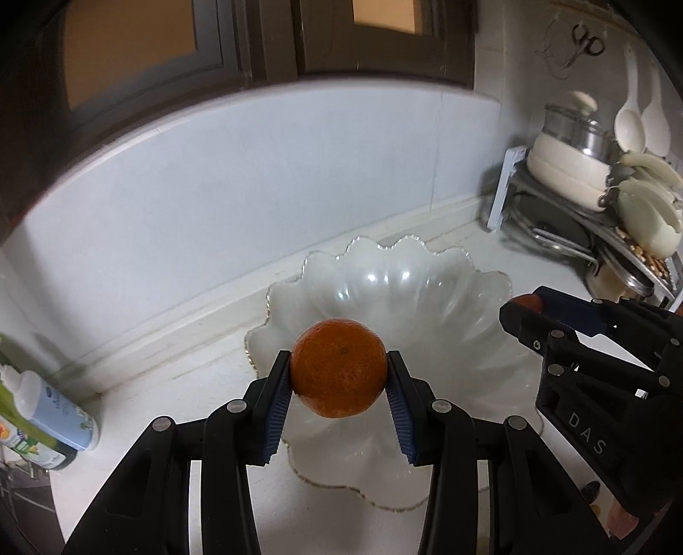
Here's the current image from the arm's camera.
Is the small orange fruit near (x=337, y=365) too wide to fit in a gripper that opens to 6.5 centimetres? (Y/N)

N.

If the shell-shaped white dish near (x=427, y=303) is the reference, is the small orange fruit near (x=337, y=365) closer to the camera or farther away?

closer

